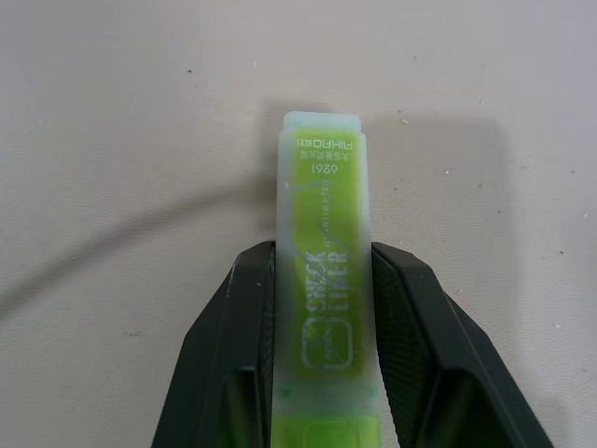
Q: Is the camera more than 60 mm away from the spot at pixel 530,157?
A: Yes
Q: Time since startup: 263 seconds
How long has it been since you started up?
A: It has been 263 seconds since I started up.
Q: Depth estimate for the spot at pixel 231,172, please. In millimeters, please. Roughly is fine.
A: 109 mm
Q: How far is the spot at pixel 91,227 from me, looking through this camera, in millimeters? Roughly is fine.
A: 104 mm
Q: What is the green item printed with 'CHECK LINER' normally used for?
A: highlighting text
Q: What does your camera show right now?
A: A green and whitish pen-like marker labelled 'CHECK LINER' sits between two black gripper fingers, above a pale speckled surface with shadows on it.
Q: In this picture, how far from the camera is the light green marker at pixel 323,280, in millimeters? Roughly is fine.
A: 88 mm
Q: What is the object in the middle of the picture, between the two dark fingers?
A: a light green highlighter
